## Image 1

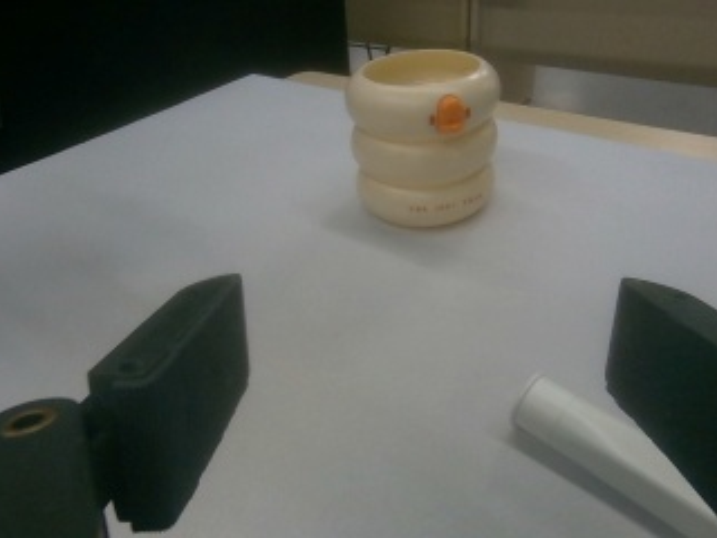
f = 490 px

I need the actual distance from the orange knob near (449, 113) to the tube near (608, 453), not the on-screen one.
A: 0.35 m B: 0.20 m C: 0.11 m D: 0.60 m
B

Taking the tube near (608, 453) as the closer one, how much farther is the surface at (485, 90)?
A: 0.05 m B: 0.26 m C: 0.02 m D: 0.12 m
D

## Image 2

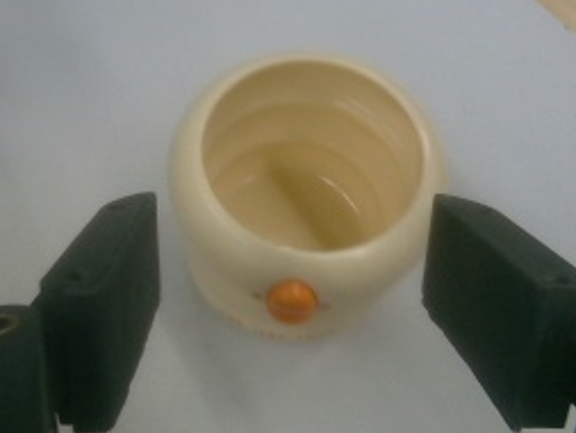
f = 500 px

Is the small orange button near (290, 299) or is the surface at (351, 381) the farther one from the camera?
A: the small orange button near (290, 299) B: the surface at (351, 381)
B

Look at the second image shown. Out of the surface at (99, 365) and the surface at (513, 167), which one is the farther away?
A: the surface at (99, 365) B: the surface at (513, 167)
B

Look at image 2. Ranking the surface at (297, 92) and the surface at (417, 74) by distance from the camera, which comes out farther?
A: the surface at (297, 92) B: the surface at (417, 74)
B

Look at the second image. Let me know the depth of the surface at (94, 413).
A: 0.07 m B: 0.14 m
A

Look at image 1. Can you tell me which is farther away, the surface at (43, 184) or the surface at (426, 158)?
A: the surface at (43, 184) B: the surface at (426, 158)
A

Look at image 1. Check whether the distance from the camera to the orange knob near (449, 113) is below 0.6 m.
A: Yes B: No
A

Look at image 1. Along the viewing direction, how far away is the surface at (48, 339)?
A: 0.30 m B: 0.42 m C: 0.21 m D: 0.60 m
A

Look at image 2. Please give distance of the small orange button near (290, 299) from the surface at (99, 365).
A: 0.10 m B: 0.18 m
A

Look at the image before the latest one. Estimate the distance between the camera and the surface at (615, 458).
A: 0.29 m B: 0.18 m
B

